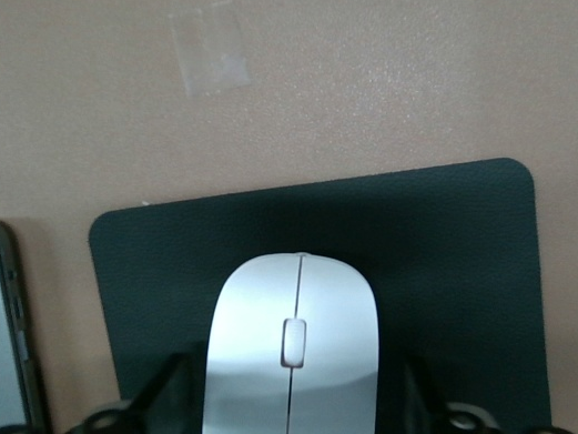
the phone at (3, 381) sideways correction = Left by 10.5 cm.
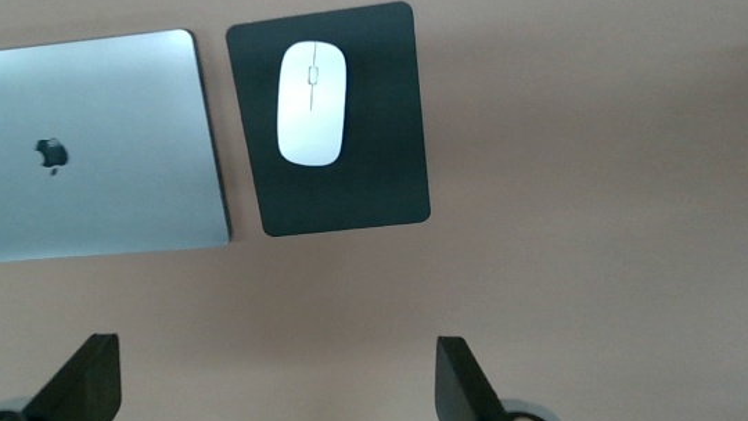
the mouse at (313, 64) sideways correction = Right by 1.0 cm.
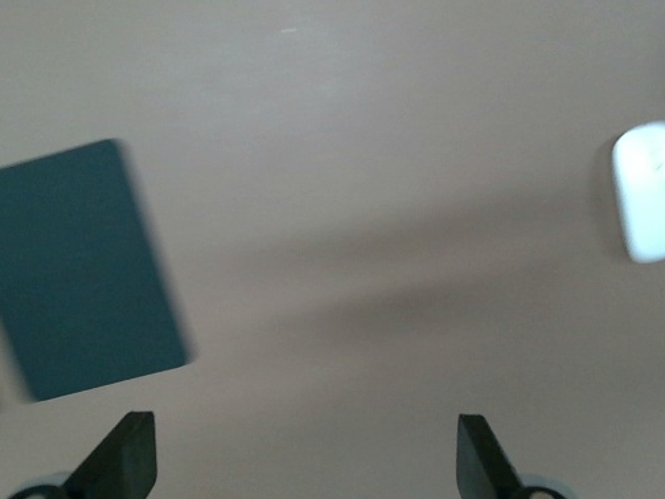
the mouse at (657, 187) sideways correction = Right by 26.9 cm.
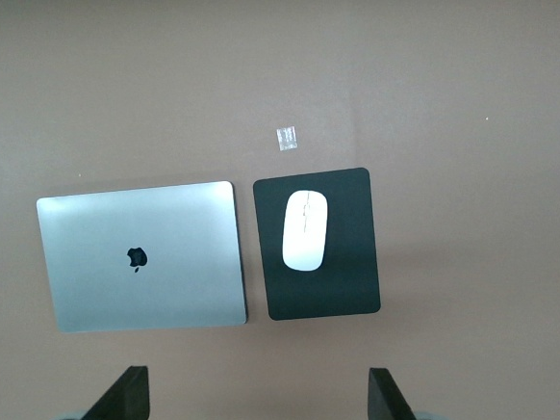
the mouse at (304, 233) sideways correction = Right by 3.9 cm.
